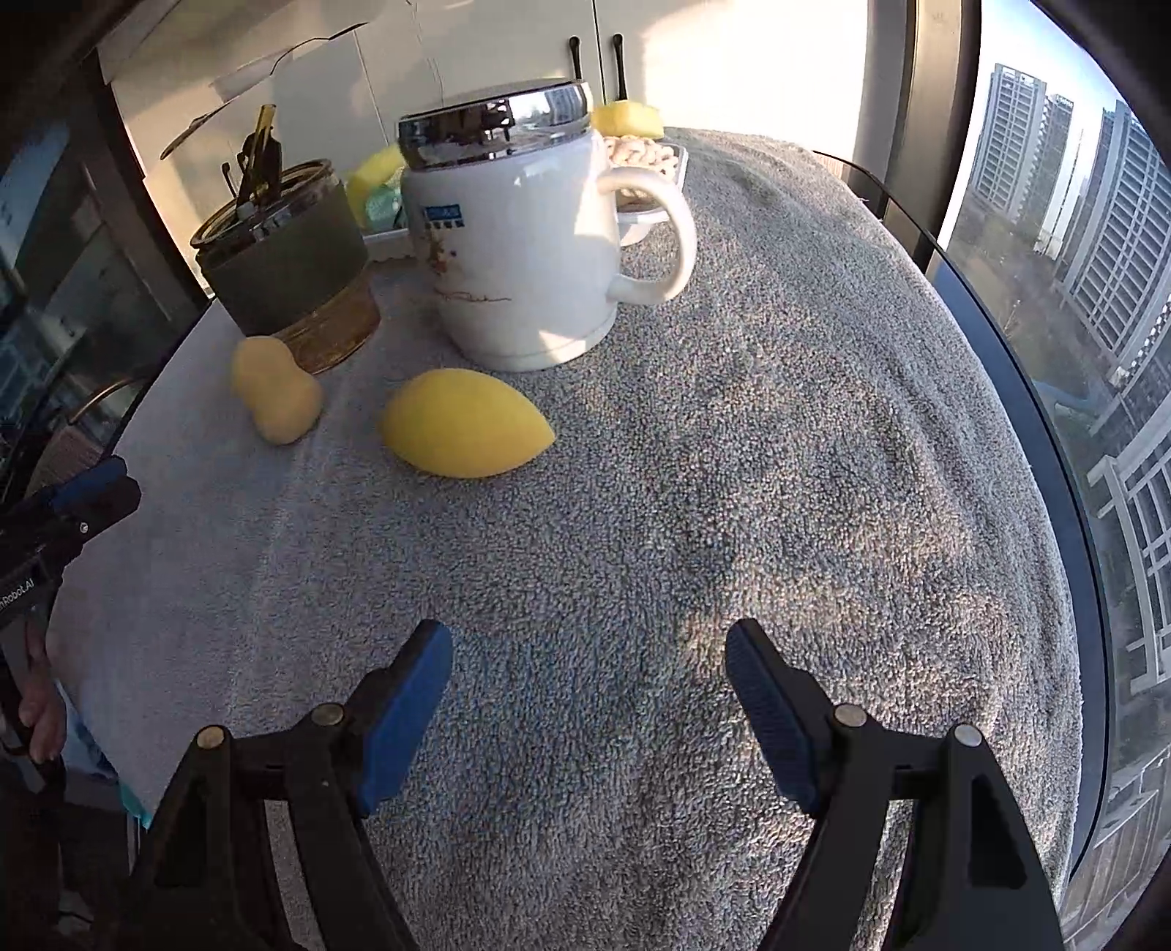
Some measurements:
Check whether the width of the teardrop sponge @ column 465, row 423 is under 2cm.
no
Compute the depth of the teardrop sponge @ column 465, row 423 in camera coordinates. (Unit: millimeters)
140mm
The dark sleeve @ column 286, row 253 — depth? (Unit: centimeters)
14.7cm
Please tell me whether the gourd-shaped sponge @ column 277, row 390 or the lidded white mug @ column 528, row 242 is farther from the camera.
the gourd-shaped sponge
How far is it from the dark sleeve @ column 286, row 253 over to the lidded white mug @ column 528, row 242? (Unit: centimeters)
12.0cm
